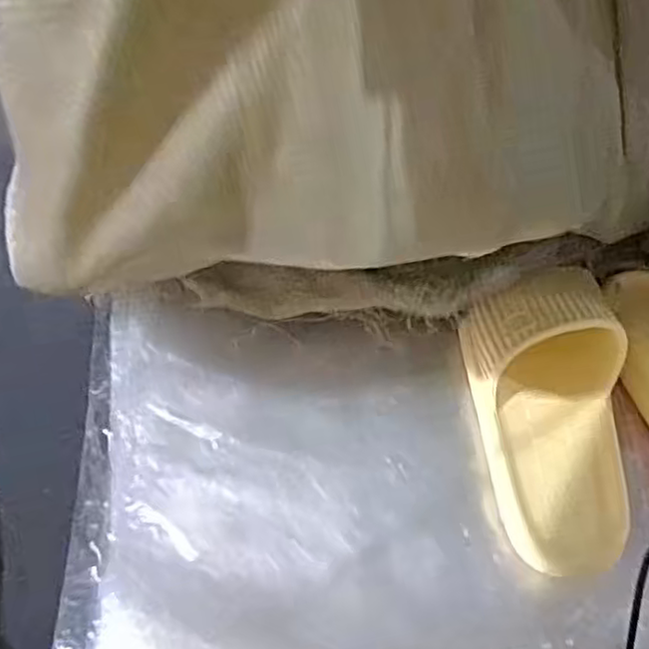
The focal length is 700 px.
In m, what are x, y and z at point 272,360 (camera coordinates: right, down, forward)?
(-0.036, 0.028, 0.525)

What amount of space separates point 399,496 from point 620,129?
26.6 centimetres

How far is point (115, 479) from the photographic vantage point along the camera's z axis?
0.470 metres

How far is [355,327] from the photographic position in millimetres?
531

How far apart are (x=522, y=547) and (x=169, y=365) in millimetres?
278

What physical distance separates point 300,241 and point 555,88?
140mm

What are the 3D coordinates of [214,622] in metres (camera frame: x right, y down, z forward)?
(-0.064, 0.178, 0.413)

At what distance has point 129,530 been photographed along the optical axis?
1.467 ft

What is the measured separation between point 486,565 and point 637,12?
12.99 inches

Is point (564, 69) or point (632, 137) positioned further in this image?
point (632, 137)

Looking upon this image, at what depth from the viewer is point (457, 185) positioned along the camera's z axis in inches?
11.10

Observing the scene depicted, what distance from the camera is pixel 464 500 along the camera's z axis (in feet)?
1.505

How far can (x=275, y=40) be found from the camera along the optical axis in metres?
0.296

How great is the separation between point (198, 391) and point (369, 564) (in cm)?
17.3

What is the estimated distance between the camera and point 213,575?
17.03 inches

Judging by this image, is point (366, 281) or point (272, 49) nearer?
point (272, 49)

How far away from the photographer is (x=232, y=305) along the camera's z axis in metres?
0.519

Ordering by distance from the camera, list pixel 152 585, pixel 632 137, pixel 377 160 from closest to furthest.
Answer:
pixel 377 160, pixel 632 137, pixel 152 585

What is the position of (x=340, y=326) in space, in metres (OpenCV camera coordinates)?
(0.014, 0.003, 0.533)

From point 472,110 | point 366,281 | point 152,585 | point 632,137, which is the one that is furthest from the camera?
point 366,281

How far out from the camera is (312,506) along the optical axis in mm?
464

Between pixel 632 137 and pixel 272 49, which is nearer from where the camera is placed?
pixel 272 49

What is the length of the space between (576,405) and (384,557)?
17.4 centimetres
